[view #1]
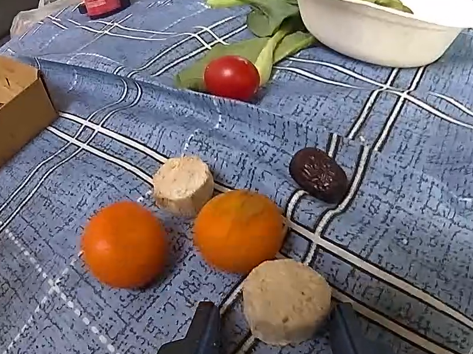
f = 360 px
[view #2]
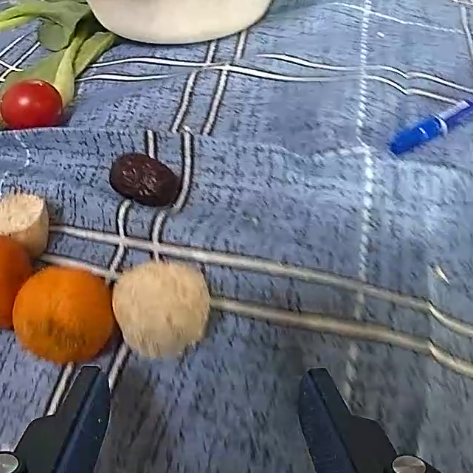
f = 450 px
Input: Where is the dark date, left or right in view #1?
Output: Right
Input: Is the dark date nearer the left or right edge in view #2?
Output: Left
